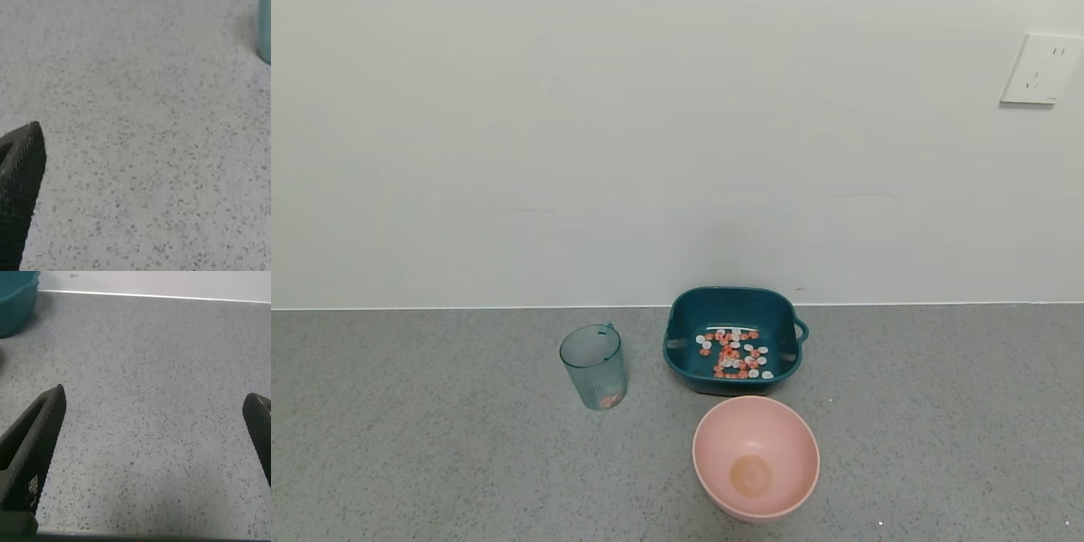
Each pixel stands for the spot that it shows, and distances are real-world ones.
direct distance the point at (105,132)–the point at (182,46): 16.0 cm
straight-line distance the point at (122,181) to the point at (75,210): 4.6 cm
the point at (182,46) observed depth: 49.9 cm
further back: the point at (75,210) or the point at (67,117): The point at (67,117)
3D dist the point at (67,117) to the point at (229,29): 23.3 cm
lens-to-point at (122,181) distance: 35.6 cm
